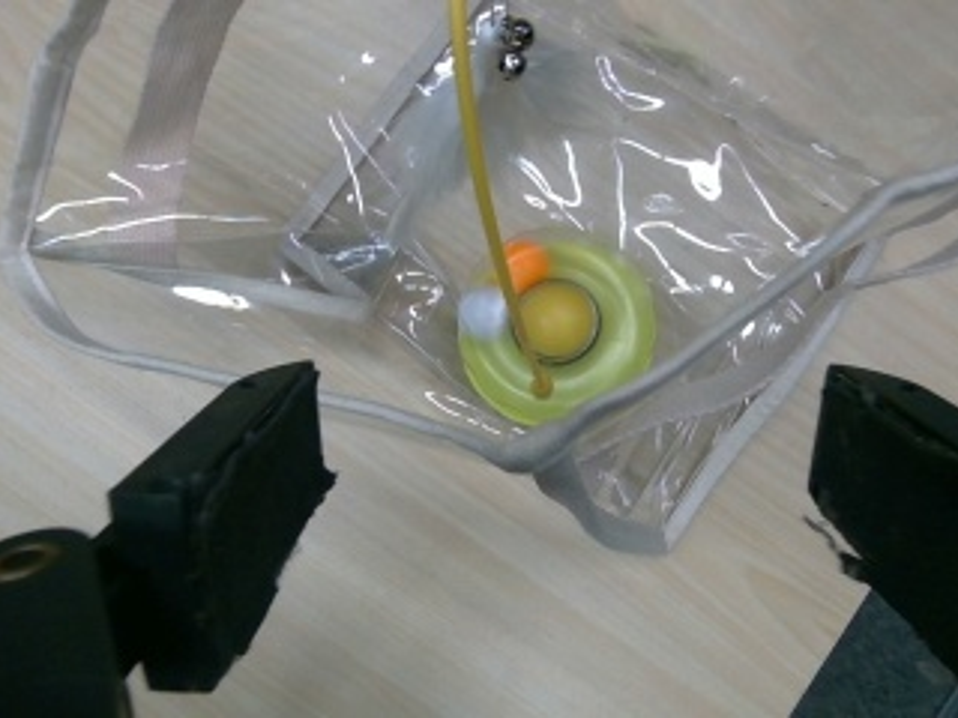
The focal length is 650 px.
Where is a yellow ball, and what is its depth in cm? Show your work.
Position in the image: (558, 318)
Endpoints: (556, 278), (564, 362)
Span in pixels = √((564 - 556)² + (362 - 278)²) = 84 px
Physical span ≈ 3.9 cm
Distance = focal length × physical span / span in pixels = 650 × 3.9 / 84 = 30.2 cm
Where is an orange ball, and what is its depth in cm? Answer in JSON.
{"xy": [525, 264], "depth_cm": 30.6}
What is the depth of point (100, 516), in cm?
32.1
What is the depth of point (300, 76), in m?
0.33
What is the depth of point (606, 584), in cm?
32.7
